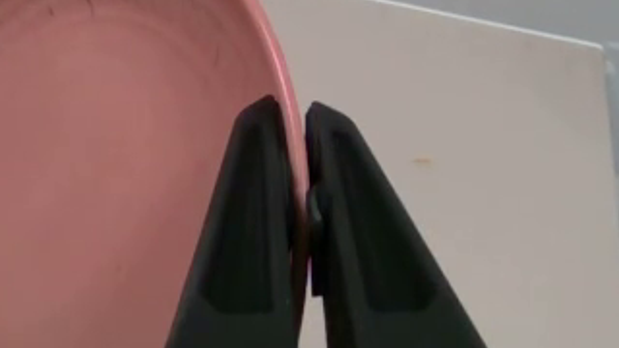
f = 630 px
Need to know how much deeper the surface at <167, 155> is than the surface at <252, 29>. [cm] Digits only.
3
I'm wondering how far the surface at <60, 157> is from the tilted plate near <41, 236>. [cm] Digits only.
2
Which of the tilted plate near <41, 236> and the surface at <575, 159> is at the front, depth-wise?
tilted plate near <41, 236>
Which has the lower depth value, the surface at <571, 174> or the surface at <60, 157>?
surface at <60, 157>
